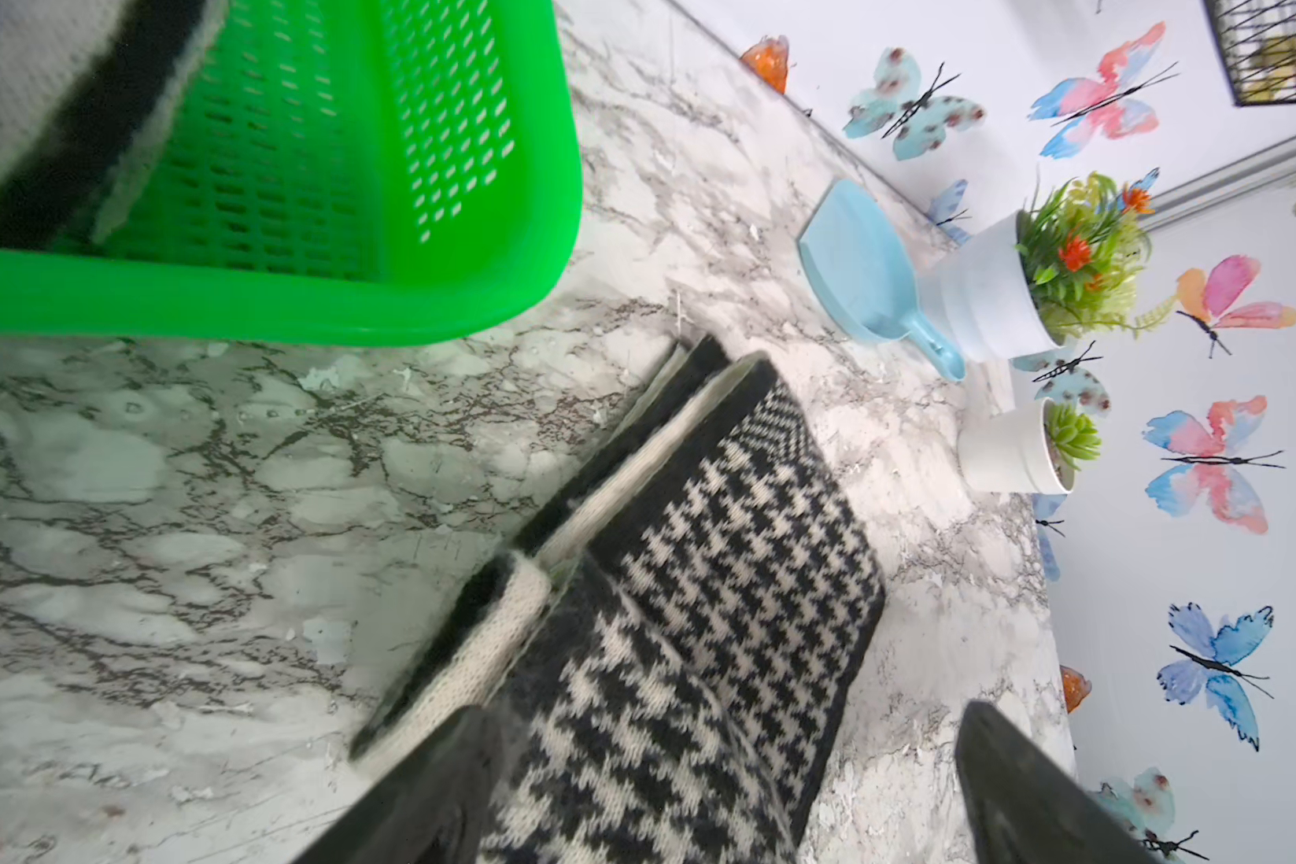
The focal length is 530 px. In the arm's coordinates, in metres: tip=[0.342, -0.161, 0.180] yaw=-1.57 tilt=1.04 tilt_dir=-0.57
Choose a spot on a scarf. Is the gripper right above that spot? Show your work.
Scarf: at (730, 530)
Spot straight below the gripper: (499, 683)
Gap right in the picture ~ 0.127 m
Gap up in the picture ~ 0.060 m
Picture right, in the arm's axes = (cos(yaw), sin(yaw)) = (cos(-1.57), sin(-1.57)) = (0.001, -1.000)
Picture up, in the arm's axes = (-sin(yaw), cos(yaw)) = (1.000, 0.001)
Move = gap right * picture right + gap up * picture up = 0.127 * (0.001, -1.000) + 0.060 * (1.000, 0.001) = (0.060, -0.127) m
Goal = tip + move = (0.342, -0.161) + (0.060, -0.127) = (0.402, -0.288) m
Length of the move = sqrt(0.060**2 + (-0.127)**2) = 0.140 m
Lined up (within 0.02 m)? 0.140 >= 0.02, so no
